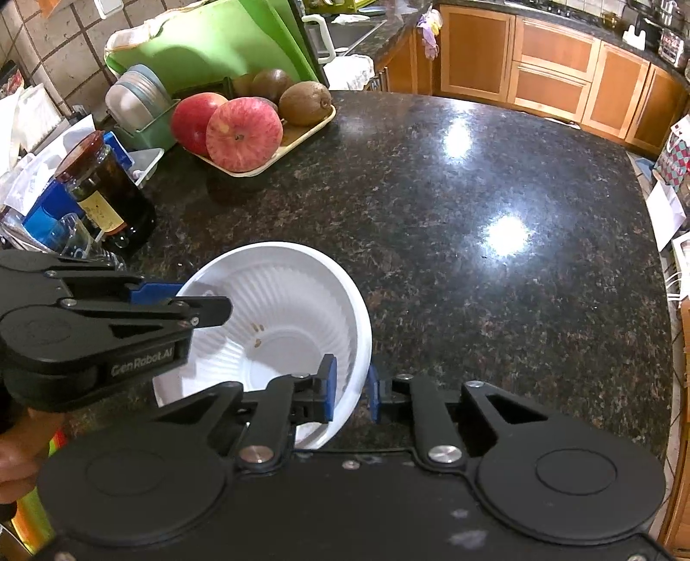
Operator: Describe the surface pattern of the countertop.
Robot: Dark brown and black speckles
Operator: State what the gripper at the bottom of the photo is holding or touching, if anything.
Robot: It is gripping the rim of a white bowl.
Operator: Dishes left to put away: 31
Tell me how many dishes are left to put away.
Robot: There are 31 dishes left to put away.
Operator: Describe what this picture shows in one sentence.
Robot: Black grippers hold a white bowl over a dark speckled kitchen counter, with a tray of fruit, a dark jar and wooden cabinets around it.
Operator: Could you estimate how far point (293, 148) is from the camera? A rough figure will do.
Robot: Around 13 inches.
